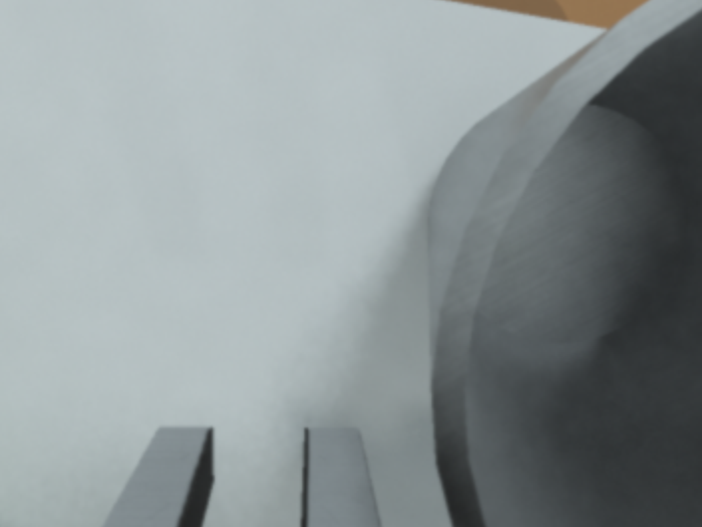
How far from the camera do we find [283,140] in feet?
0.555

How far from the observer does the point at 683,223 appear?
17.1 cm

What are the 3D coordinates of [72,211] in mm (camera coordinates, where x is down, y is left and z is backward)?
(-11, 61, -171)

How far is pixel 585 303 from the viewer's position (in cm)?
17.3

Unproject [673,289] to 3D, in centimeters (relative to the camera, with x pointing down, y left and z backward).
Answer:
(0.5, -6.8, -17.1)

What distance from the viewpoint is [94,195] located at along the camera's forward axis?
17.0 cm

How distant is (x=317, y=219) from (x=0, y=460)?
9.3 cm

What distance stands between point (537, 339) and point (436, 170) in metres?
0.043

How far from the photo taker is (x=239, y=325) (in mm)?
177

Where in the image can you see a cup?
[645, 317]

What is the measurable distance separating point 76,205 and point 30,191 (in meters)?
0.010

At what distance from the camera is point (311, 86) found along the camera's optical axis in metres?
0.167

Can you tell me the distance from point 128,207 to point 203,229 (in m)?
0.017

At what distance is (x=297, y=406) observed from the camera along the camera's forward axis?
0.593 feet

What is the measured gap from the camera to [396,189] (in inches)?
6.76
